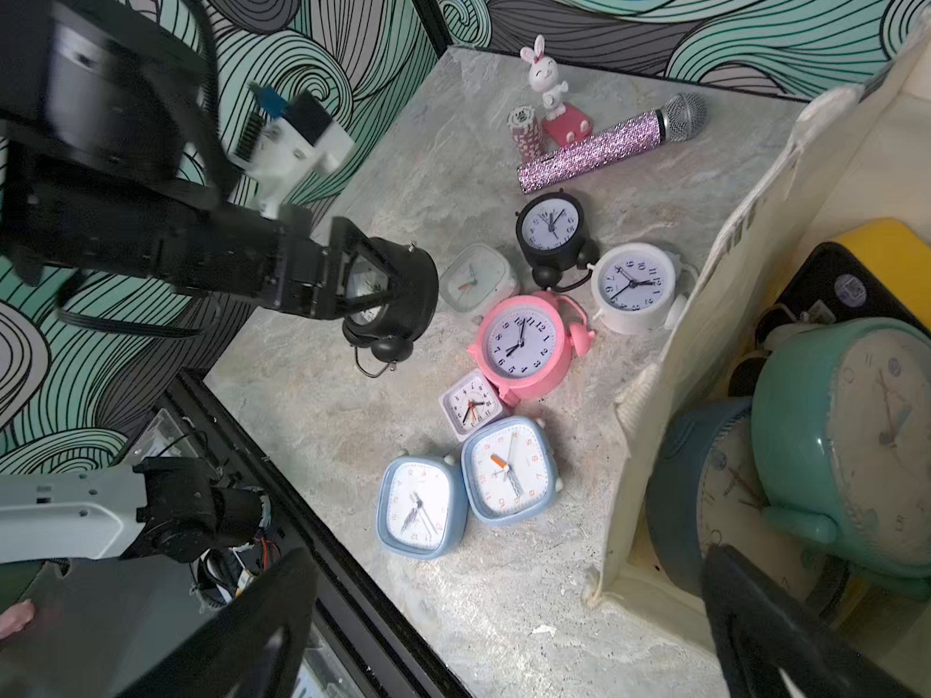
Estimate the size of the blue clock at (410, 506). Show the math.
Physical size ≈ 9.9 cm
Edge pixels: (378, 502), (466, 514)
Size in the image = √((466 - 378)² + (514 - 502)²) = 89 px
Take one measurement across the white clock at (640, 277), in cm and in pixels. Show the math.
Physical size ≈ 9.3 cm
Edge pixels: (629, 333), (647, 244)
Size in the image = √((647 - 629)² + (333 - 244)²) = 91 px
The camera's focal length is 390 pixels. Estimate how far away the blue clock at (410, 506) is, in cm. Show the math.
Distance from the camera = focal length · physical size / size in the image = 390 · 9.9 / 89 = 43.4 cm
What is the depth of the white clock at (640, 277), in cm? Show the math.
Distance from the camera = focal length · physical size / size in the image = 390 · 9.3 / 91 = 39.9 cm
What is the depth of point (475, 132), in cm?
64.0
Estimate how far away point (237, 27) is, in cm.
54.1
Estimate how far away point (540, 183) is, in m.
0.536
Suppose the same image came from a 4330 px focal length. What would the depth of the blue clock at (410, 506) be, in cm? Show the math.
Distance from the camera = focal length · physical size / size in the image = 4330 · 9.9 / 89 = 481.7 cm
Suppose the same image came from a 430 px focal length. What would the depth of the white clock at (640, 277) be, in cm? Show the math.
Distance from the camera = focal length · physical size / size in the image = 430 · 9.3 / 91 = 43.9 cm
